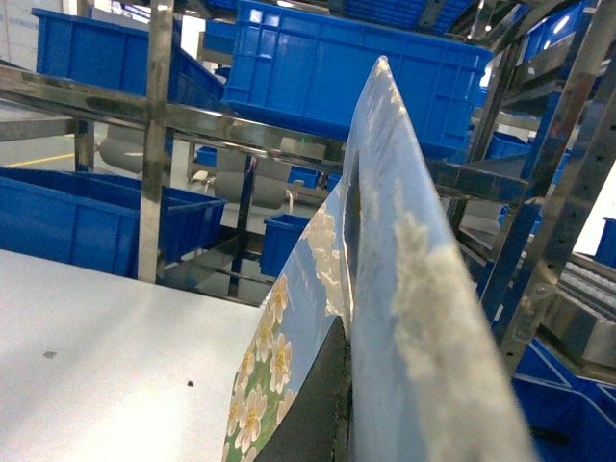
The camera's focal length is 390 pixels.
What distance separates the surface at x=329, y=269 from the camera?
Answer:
11.6 cm
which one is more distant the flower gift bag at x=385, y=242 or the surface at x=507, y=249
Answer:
the surface at x=507, y=249
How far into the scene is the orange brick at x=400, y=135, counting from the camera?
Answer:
not in view
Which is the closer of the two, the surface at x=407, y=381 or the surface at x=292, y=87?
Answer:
the surface at x=407, y=381
